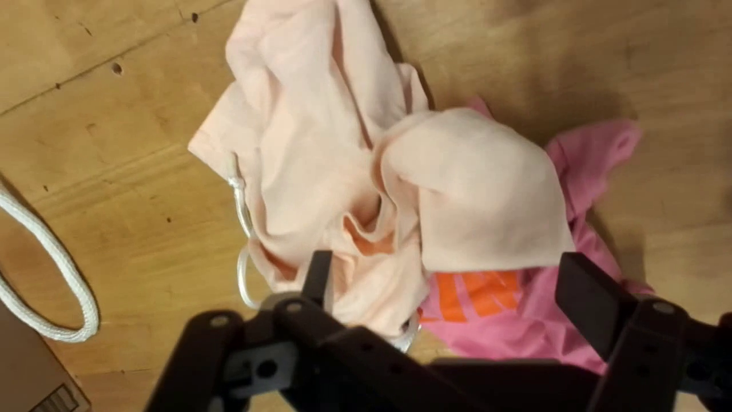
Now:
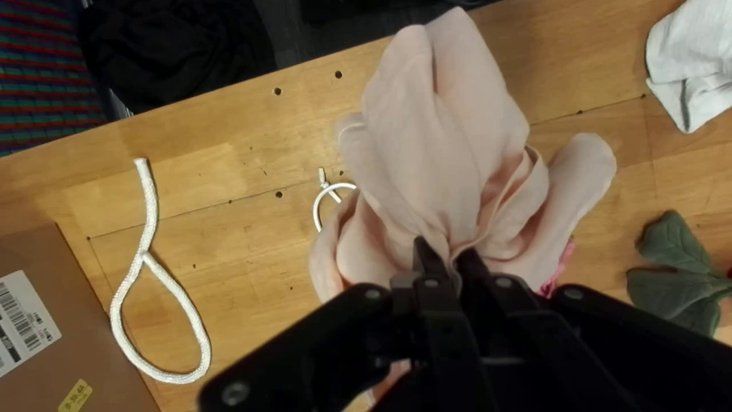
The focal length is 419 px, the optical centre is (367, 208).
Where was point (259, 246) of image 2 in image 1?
[114, 157]
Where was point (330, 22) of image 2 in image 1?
out of view
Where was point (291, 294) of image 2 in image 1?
[171, 229]
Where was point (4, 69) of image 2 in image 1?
out of view
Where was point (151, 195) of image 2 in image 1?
out of view
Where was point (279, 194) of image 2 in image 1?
[117, 68]
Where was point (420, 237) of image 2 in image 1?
moved
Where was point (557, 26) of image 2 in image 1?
out of view
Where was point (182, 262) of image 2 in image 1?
[30, 183]
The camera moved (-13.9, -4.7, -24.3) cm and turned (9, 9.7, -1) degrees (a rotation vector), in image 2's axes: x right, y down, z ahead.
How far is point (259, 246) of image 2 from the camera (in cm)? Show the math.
Match in image 1: (114, 157)
Lens distortion: small
Corrected for the turn = (114, 157) rotated by (-9, -9.7, 1) degrees = (8, 215)
Disparity in x = 8 - 259 = -251 px
Pixels from centre = 8 - 367 = -359 px
Depth = (focal length * move right - pixels from centre * move ahead) / disparity = (419 * (-13.9) - (-359) * (-24.3)) / (-251) = (-5824.1 - 8723.7) / (-251) = -14547.8 / (-251) = 58.0 cm
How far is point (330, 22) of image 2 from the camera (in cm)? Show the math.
Match in image 1: out of view, so can't triangulate
Depth ~ 130.9 cm
